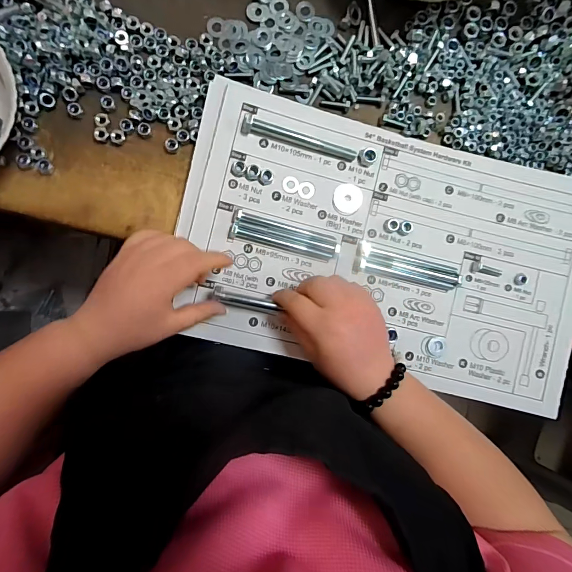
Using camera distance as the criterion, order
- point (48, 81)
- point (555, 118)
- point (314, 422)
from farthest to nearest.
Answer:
point (555, 118) > point (48, 81) > point (314, 422)

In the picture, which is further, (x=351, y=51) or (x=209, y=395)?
(x=351, y=51)

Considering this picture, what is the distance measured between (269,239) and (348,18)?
0.24 m

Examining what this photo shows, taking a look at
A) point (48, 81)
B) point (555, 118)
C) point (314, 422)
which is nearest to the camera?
point (314, 422)

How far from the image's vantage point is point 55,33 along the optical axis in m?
0.33

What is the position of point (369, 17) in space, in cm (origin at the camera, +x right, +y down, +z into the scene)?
(8.5, -27.3, 37.7)

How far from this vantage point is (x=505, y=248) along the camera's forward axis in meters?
0.38

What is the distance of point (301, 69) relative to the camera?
0.37 metres

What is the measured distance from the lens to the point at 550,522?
0.29 m

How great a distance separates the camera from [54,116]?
0.35m

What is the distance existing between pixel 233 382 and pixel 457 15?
430 mm

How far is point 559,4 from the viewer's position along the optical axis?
39.1 centimetres

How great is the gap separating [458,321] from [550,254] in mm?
118

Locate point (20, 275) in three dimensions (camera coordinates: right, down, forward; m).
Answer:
(-0.729, -0.028, 1.018)

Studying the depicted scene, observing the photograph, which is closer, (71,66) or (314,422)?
(314,422)

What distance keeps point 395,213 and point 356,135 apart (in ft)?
0.28

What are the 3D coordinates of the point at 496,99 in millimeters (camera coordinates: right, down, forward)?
(217, -192, 382)

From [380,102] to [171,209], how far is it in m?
0.24

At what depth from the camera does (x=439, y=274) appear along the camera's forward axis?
373 mm

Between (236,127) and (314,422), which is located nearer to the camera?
(314,422)

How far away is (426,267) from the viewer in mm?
374

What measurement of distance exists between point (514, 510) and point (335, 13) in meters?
0.48

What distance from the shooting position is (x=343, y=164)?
36.6cm
